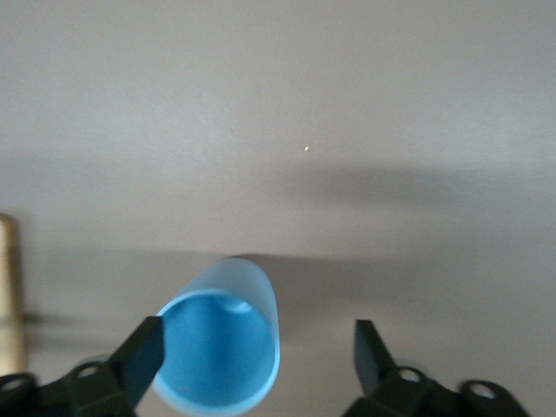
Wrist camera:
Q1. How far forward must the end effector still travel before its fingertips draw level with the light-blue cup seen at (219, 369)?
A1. Approx. 5.4 centimeters.

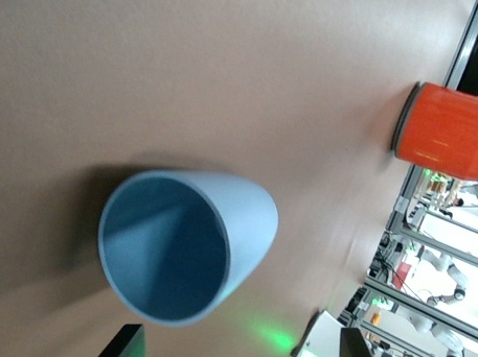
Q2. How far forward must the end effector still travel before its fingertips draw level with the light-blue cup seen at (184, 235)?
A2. Approx. 11.4 centimeters.

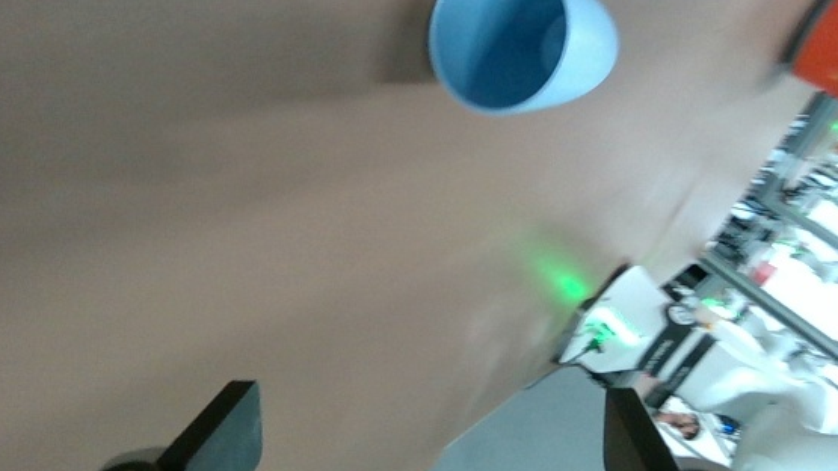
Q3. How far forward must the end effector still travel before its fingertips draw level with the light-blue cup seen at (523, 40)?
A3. Approx. 20.0 centimeters.

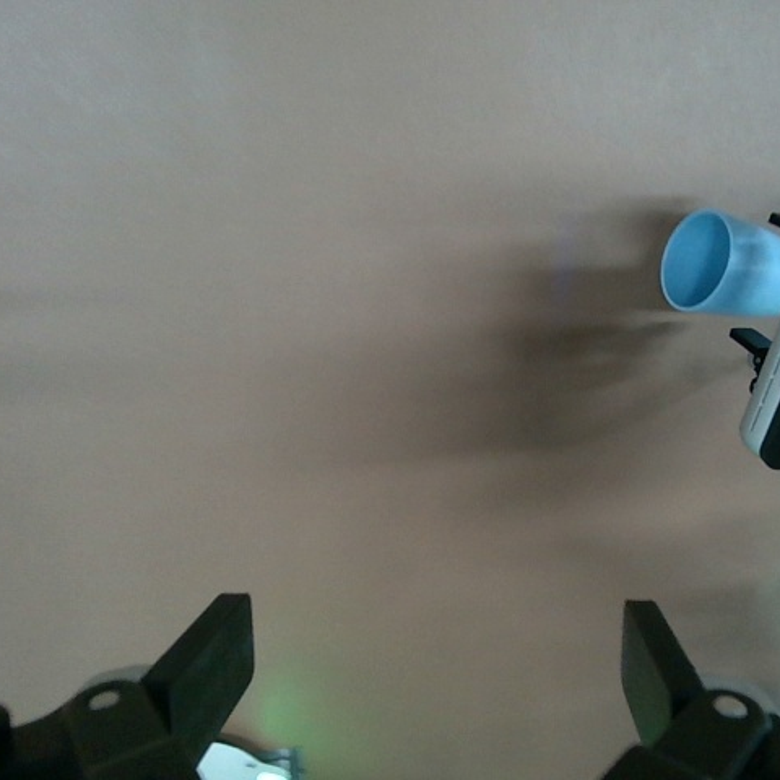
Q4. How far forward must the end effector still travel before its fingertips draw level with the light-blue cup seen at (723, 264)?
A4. Approx. 32.6 centimeters.

